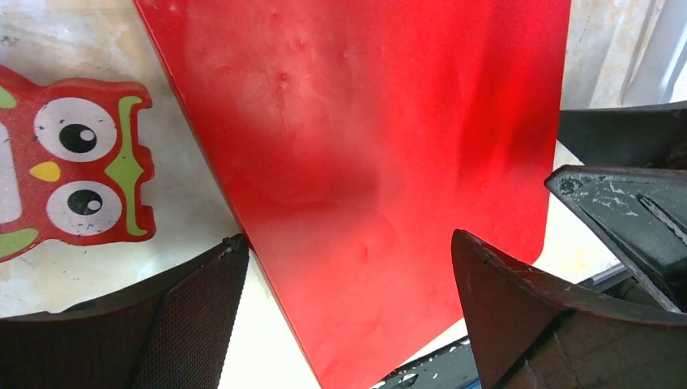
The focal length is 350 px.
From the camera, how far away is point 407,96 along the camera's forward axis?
0.512 ft

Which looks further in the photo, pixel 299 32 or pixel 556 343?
pixel 299 32

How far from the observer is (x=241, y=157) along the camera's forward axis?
0.129 metres

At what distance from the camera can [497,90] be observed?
184 millimetres

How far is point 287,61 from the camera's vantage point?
0.124 metres

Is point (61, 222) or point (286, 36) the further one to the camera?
point (286, 36)

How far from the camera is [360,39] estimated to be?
0.135 m

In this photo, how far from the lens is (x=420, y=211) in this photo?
0.190m

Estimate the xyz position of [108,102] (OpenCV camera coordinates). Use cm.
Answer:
(-6.6, -2.5, 9.5)

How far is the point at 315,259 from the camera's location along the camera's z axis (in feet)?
0.544

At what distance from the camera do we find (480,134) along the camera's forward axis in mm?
190

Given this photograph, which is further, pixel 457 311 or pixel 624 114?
pixel 457 311

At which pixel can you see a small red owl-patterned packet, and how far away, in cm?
(77, 166), 9.6 cm

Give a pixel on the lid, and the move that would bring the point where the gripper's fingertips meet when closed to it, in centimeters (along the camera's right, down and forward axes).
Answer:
(364,146), offset (0.7, -4.1, 0.6)

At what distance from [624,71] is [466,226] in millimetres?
180

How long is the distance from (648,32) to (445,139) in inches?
8.32

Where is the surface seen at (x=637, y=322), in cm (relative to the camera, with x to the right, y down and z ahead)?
(4.4, 2.0, 5.3)

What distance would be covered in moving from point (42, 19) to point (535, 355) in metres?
0.155

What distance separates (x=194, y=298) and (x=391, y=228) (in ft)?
0.362
